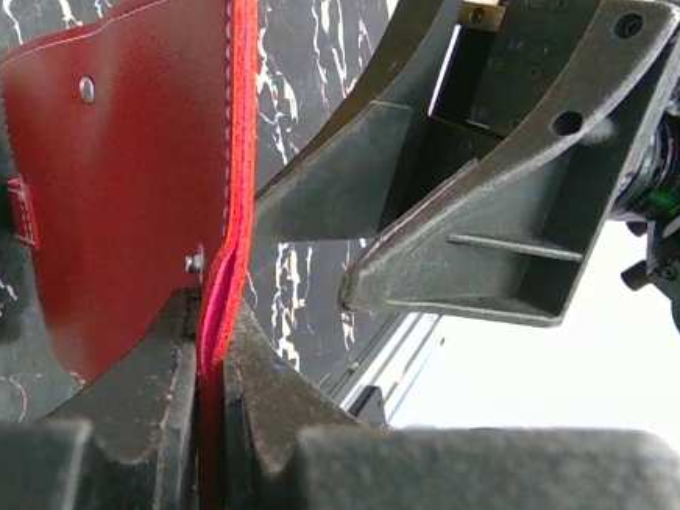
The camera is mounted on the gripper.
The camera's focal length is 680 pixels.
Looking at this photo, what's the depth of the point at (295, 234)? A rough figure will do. 24 cm
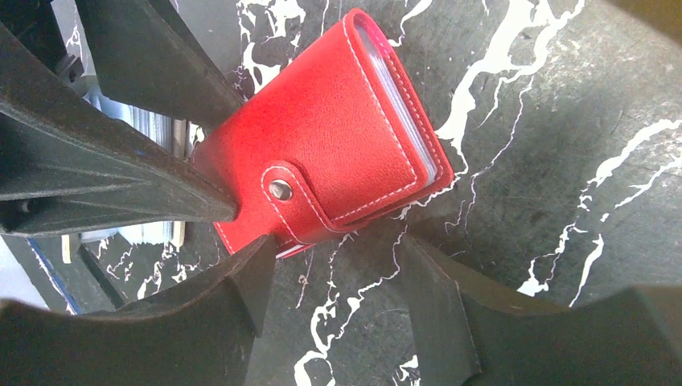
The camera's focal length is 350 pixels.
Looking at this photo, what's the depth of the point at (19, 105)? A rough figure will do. 9 cm
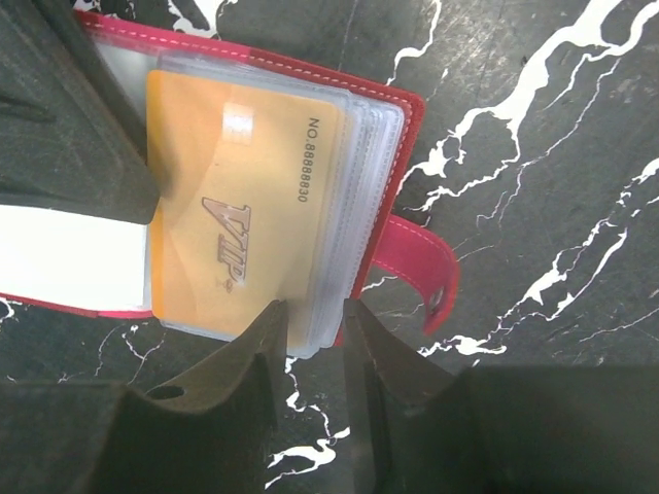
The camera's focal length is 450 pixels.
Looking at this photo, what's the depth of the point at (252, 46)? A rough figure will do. 14 cm
